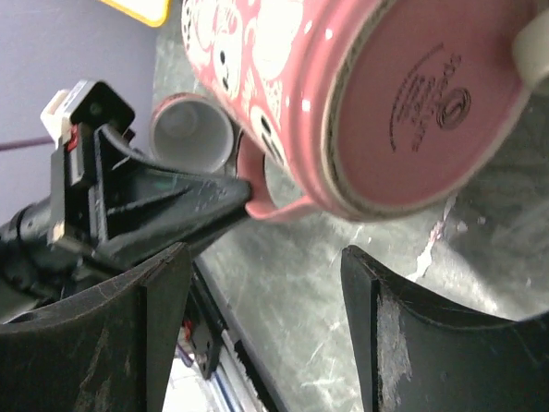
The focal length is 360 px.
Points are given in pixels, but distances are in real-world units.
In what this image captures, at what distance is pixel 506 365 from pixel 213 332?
14.16 inches

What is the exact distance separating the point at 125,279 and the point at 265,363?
0.731ft

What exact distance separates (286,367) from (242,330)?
8.9 centimetres

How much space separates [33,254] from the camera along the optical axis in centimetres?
21.3

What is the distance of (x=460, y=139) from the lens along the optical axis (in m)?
0.100

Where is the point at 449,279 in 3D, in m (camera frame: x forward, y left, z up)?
(0.152, -0.074, -0.031)

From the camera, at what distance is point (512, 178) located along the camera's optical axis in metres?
0.129

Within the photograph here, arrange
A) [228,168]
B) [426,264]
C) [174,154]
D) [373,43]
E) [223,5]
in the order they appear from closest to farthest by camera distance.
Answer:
[373,43], [223,5], [426,264], [174,154], [228,168]

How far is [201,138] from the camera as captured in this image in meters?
0.307

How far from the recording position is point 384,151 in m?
0.092

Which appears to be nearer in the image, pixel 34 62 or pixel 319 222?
pixel 319 222

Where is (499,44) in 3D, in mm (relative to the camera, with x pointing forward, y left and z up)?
(85, -53, 38)

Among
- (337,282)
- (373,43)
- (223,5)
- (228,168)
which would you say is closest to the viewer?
(373,43)

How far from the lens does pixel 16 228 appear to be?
216 mm

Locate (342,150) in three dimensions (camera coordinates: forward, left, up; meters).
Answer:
(0.087, -0.016, 0.013)

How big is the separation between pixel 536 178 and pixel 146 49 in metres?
0.562

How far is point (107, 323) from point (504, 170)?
13.7cm

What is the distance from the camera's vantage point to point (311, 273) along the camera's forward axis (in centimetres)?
23.7

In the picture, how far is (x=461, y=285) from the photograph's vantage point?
0.148m

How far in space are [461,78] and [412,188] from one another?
0.032 meters

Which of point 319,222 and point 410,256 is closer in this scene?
point 410,256

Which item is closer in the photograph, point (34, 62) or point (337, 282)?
point (337, 282)

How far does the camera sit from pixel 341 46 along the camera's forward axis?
0.235 ft
